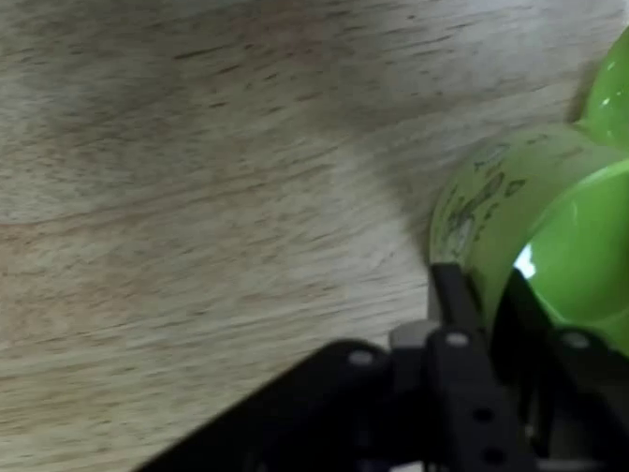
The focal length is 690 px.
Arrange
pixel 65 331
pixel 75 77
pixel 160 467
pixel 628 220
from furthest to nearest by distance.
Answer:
pixel 65 331 > pixel 75 77 > pixel 628 220 > pixel 160 467

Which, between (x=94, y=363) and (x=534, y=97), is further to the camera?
(x=94, y=363)

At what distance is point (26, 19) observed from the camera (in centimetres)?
24.5

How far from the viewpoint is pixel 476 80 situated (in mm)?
231

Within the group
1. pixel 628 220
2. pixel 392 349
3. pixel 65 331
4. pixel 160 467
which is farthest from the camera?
pixel 65 331

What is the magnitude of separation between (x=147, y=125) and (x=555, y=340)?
0.172m

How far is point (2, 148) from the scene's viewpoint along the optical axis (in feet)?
0.846

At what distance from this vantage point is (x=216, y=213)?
10.00 inches

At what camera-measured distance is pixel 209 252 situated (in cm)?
25.8

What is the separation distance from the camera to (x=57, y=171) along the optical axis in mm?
257

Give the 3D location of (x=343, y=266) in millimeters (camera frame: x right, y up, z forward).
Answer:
(11, -11, 253)

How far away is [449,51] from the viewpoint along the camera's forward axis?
0.754ft

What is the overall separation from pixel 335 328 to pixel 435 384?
149mm

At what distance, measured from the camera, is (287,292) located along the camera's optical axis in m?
0.258

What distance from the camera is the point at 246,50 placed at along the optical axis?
0.238 meters

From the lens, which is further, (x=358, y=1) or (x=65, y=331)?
(x=65, y=331)

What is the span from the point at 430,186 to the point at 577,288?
6.3 centimetres

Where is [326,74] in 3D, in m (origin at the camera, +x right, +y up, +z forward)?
(0.004, 0.056, 0.237)

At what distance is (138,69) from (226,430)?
174 millimetres

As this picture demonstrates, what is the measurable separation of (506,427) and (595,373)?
29 mm

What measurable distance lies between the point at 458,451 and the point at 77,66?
0.208 m

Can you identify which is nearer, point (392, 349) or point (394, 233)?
point (392, 349)

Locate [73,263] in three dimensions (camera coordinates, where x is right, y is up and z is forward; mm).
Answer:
(-91, -10, 266)
